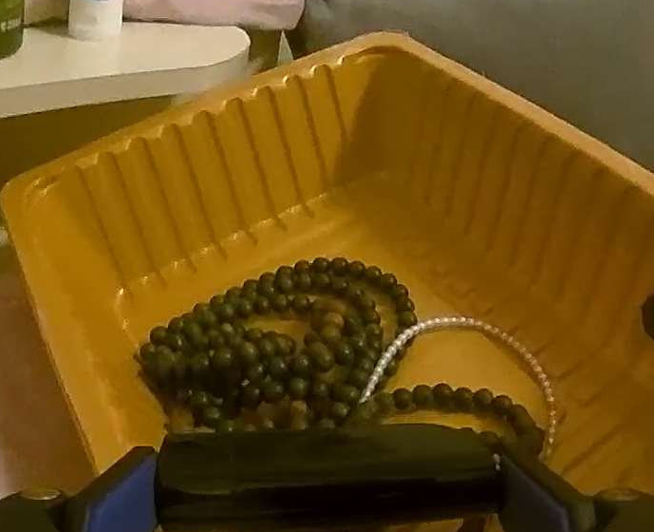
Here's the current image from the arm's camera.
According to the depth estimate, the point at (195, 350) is 26.4 centimeters from the camera.
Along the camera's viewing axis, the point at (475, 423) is 24.6 centimeters out.
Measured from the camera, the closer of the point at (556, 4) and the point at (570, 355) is the point at (570, 355).
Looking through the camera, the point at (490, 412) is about 24.7 centimeters away.
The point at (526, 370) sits 26.5 centimeters from the camera.
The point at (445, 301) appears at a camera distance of 29.7 centimeters.
